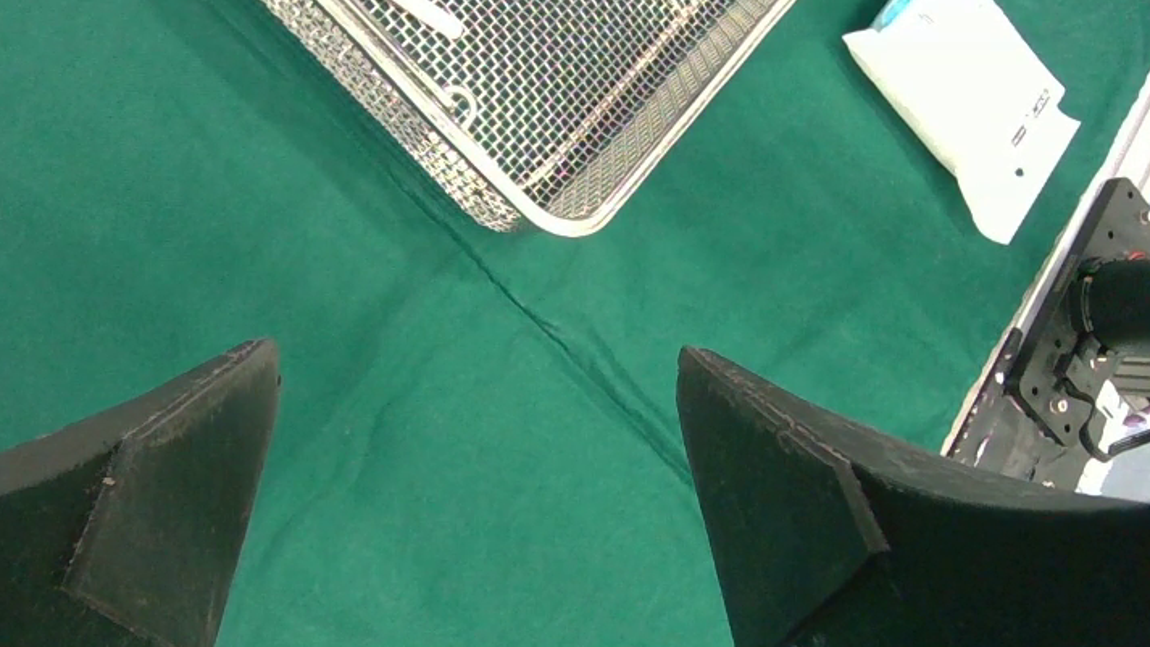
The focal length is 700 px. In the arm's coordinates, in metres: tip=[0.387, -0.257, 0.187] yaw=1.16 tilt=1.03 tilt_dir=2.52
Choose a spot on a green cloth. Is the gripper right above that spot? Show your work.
Green cloth: pixel (108, 194)
Spot straight below the gripper: (353, 360)
Gap right in the image ≈ -0.099 m
Gap up in the image ≈ 0.064 m
Image right, in the arm's axes = (cos(yaw), sin(yaw)) = (cos(1.16), sin(1.16)) = (0.399, 0.917)
Image up, in the arm's axes = (-sin(yaw), cos(yaw)) = (-0.917, 0.399)
Move = gap right × image right + gap up × image up = -0.099 × (0.399, 0.917) + 0.064 × (-0.917, 0.399) = (-0.098, -0.065) m
Target = tip + move = (0.387, -0.257) + (-0.098, -0.065) = (0.289, -0.322) m
Distance to move = √((-0.098)² + (-0.065)²) = 0.118 m
Lined up (within 0.02 m)? 0.118 ≥ 0.02, so no
